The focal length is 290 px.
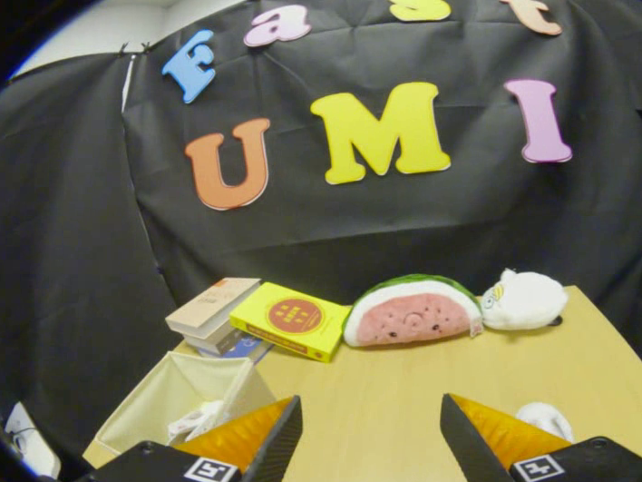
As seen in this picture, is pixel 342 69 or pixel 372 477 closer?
pixel 372 477

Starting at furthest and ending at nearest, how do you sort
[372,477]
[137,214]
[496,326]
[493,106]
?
[137,214] > [493,106] > [496,326] > [372,477]

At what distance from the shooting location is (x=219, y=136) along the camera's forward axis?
86.5cm

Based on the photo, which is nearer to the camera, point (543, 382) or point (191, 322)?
point (543, 382)

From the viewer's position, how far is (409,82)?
2.181 ft

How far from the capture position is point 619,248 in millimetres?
572

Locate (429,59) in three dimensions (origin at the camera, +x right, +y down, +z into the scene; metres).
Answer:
(0.261, -0.603, 0.625)

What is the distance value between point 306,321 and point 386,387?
0.246 meters

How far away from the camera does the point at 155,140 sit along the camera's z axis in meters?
0.915

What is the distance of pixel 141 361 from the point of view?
849mm

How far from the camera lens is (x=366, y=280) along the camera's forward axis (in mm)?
848

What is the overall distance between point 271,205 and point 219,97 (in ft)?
1.596

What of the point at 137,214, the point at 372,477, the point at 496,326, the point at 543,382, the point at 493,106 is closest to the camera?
the point at 372,477

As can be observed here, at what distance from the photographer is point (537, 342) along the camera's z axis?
432mm

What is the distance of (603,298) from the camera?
62.9 cm

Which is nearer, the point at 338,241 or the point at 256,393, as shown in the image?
the point at 256,393

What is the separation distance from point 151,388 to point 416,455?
0.467 meters

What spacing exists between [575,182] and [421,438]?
2.798 ft

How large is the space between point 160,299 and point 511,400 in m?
1.159

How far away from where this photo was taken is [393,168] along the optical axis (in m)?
0.748

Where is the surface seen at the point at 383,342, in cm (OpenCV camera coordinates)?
(12.4, 24.1, 56.3)

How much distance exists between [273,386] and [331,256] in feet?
1.518

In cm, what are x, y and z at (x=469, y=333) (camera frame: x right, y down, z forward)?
(31.4, 22.6, 53.9)
